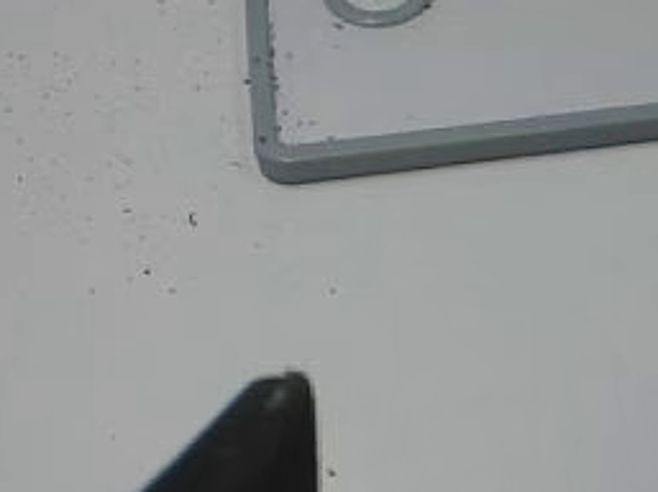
estimated depth of point (564, 157) (centimeters):
41.3
point (587, 60) camera distance (centimeters):
42.7
measured depth of point (393, 201) (centimeters):
41.2
distance camera to point (477, 224) (centimeters):
40.1
depth of point (602, 39) (centimeters):
43.1
